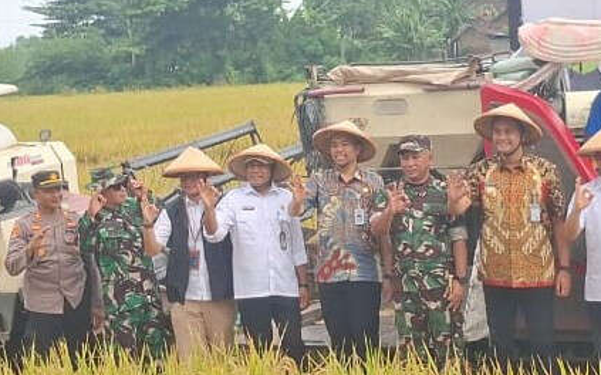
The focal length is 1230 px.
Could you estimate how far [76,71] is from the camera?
5936 centimetres

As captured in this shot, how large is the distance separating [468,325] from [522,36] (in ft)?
6.36

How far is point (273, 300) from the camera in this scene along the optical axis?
6.72 m

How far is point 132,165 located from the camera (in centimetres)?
765

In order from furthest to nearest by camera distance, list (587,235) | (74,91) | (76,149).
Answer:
(74,91) → (76,149) → (587,235)

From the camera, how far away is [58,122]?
2795 cm

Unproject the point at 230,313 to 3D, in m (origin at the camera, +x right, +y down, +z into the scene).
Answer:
(-0.39, 0.72, 7.02)

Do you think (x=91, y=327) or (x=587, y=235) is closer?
(x=587, y=235)

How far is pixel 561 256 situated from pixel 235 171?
2.05 metres

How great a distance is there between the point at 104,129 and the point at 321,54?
118ft

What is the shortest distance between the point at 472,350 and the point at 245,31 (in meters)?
55.1

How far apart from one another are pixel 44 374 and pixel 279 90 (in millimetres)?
32598

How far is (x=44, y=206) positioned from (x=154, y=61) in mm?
54362

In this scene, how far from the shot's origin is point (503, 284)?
20.2 ft

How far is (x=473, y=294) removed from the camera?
6.42m

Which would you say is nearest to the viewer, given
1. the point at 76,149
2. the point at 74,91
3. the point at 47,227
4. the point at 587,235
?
the point at 587,235

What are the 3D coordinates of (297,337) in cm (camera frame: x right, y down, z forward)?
(-1, 82, 672)

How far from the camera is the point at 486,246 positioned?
6.18m

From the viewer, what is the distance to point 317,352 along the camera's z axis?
6.86m

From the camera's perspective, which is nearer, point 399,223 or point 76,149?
point 399,223

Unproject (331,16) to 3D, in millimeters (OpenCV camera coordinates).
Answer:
(1640, -8893, 63695)

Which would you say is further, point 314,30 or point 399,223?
point 314,30

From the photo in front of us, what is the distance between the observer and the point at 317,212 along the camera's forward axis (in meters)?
6.72
